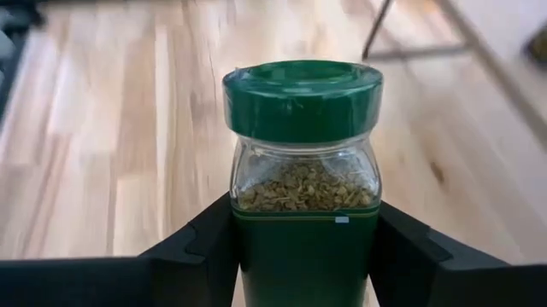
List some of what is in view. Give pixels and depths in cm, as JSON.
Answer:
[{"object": "green-lidded jar", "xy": [304, 170], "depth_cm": 7.1}]

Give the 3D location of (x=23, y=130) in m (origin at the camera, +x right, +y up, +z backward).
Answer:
(-0.306, 0.031, -0.333)

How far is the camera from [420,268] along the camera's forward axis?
0.209 ft

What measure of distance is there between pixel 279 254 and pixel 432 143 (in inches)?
12.79

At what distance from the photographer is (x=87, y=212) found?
287mm

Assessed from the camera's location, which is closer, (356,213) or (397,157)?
(356,213)

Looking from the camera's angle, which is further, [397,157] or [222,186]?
[397,157]

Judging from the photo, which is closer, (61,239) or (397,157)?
(61,239)

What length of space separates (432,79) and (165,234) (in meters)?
0.40

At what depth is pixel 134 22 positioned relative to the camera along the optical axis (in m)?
0.43

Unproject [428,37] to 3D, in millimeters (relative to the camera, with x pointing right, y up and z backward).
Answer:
(244, 187, -433)

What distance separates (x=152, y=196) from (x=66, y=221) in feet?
0.29

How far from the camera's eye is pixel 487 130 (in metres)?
0.35

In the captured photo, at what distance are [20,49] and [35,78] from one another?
0.07 m

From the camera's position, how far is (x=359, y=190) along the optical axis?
7.4 cm

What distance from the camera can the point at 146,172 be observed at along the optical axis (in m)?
0.31

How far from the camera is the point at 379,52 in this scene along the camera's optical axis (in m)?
0.41

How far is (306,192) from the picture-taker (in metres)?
0.07
